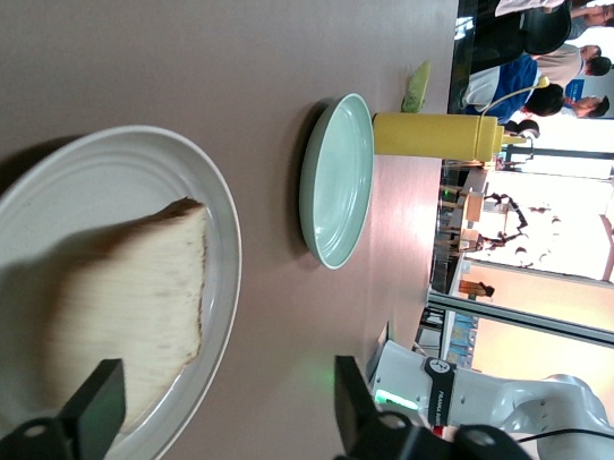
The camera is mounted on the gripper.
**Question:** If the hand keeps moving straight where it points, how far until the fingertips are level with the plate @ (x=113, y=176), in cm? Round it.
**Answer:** 7 centimetres.

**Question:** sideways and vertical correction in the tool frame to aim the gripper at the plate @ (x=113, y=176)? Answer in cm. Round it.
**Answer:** Left 7 centimetres, then up 7 centimetres.

